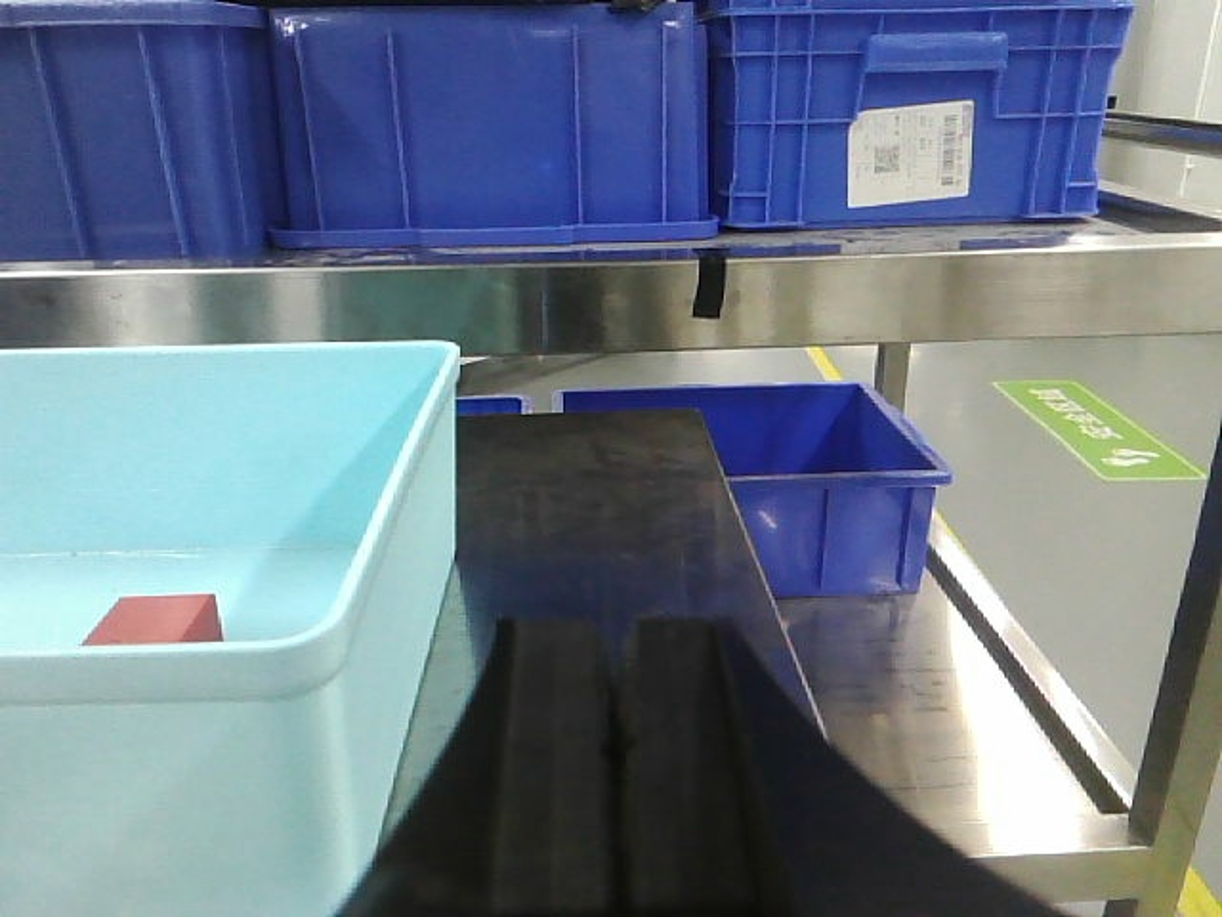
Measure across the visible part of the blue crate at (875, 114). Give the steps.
Physical size ≈ 30.6 cm
Endpoints: (713, 114), (1102, 114)
Apparent size = 1102 − 713 = 389 px
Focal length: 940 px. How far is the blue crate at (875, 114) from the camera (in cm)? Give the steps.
Depth = focal length × physical size / apparent size = 940 × 30.6 / 389 = 73.9 cm
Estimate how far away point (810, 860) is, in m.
0.072
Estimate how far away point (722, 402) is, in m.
1.414
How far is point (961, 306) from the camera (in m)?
0.605
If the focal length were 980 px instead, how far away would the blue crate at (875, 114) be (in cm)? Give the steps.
Depth = focal length × physical size / apparent size = 980 × 30.6 / 389 = 77.1 cm
